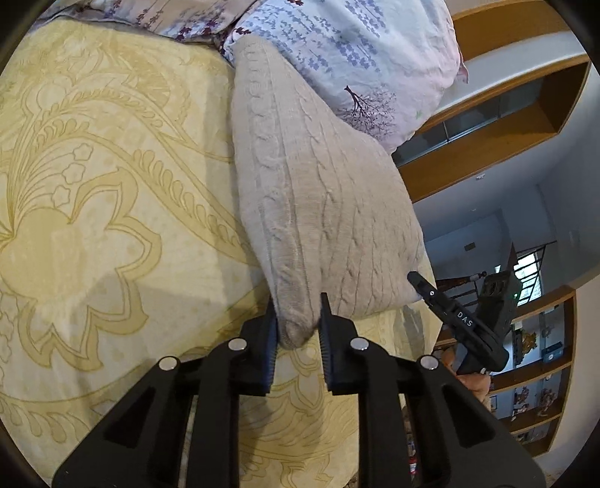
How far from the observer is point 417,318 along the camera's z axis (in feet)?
1.047

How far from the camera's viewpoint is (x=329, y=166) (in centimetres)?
13.4

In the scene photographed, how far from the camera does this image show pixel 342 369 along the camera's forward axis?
0.227ft

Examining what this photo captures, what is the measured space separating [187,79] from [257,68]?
0.194 ft

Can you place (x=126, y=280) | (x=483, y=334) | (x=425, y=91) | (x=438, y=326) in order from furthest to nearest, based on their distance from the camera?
(x=438, y=326) > (x=425, y=91) > (x=483, y=334) > (x=126, y=280)

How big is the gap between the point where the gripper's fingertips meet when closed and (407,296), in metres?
0.161

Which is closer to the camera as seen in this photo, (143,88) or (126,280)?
(126,280)

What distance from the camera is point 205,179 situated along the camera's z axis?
12.3cm

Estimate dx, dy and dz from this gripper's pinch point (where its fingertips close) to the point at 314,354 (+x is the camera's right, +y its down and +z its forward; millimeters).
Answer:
(11, 37, 11)

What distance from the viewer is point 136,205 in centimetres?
8.6

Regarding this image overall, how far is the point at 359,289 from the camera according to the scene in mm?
153

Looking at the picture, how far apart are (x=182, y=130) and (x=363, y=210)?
0.135m

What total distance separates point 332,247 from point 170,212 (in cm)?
8.9

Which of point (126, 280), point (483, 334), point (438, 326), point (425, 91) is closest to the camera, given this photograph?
point (126, 280)

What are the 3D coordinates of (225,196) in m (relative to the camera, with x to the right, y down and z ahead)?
(-0.044, -0.029, 0.132)

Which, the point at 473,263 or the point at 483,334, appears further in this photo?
the point at 473,263

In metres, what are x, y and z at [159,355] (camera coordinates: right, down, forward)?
(-0.056, 0.044, 0.074)

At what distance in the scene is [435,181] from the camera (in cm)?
138.8

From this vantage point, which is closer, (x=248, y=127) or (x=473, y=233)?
(x=248, y=127)

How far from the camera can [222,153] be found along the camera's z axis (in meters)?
0.140

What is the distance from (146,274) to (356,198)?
0.133m

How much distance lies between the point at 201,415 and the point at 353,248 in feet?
0.412

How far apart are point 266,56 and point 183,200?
13.3 cm

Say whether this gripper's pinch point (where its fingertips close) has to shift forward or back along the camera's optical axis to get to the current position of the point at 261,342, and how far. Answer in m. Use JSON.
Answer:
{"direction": "back", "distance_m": 0.050}

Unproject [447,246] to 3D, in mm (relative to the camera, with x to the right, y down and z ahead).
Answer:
(2969, 20, 3945)

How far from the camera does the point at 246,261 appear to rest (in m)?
0.129

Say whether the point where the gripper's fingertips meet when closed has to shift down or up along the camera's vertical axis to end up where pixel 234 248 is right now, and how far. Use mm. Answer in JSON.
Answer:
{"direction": "up", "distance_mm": 33}
